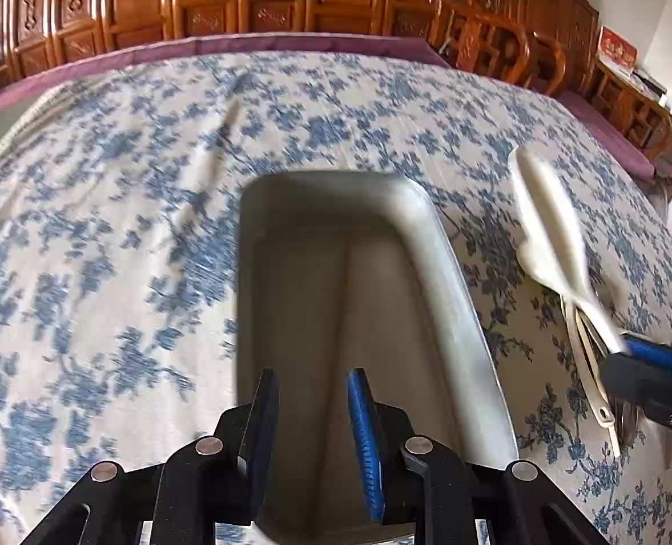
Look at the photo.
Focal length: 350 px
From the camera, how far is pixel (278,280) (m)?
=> 0.232 m
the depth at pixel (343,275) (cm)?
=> 24.2 cm
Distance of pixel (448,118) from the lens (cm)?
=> 42.3 cm
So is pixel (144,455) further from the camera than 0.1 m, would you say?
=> yes
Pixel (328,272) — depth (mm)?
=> 241 mm
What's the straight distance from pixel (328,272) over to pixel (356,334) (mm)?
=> 50 mm
